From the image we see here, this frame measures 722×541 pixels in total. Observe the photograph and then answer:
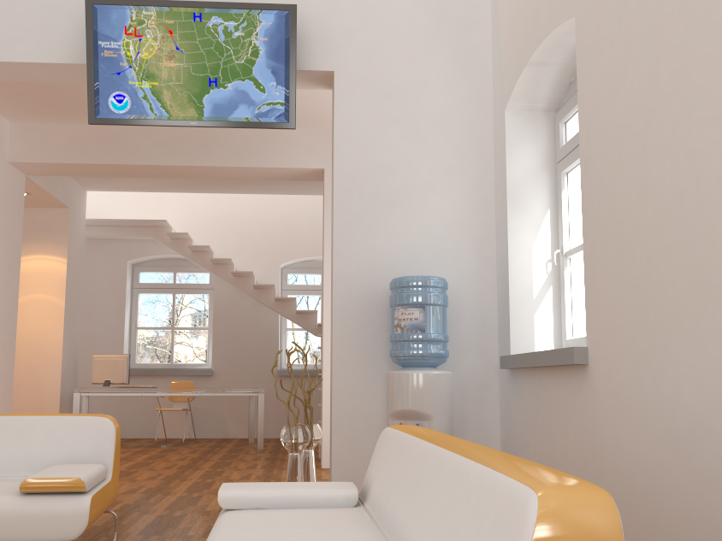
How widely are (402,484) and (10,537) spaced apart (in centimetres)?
178

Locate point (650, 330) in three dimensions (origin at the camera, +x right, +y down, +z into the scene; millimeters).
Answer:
(1098, 228, 2892)

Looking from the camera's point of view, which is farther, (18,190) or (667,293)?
(18,190)

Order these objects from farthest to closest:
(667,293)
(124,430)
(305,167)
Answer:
(124,430)
(305,167)
(667,293)

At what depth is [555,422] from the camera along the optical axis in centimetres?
395

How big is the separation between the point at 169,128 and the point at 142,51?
267cm

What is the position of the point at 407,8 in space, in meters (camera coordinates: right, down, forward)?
(0.33, -1.86, 5.44)

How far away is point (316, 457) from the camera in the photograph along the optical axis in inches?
328

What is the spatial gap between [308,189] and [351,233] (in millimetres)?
5108

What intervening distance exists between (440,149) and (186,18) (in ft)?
6.30

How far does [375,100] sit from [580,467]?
290 cm

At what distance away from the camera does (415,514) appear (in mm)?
2033

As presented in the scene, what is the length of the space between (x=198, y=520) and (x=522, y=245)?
265 centimetres

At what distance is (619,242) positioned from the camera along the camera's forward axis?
3.19m

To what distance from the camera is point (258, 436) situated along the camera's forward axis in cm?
925

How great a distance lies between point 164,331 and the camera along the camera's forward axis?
13.3 metres

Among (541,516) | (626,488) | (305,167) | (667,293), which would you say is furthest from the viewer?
(305,167)

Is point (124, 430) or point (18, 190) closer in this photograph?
point (18, 190)

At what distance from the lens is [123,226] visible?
10708 mm

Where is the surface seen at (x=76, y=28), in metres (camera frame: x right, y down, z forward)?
(-1.96, -1.67, 5.23)

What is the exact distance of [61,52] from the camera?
5200 millimetres

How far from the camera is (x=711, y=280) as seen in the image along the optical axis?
247 cm

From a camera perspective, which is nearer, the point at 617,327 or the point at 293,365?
the point at 617,327
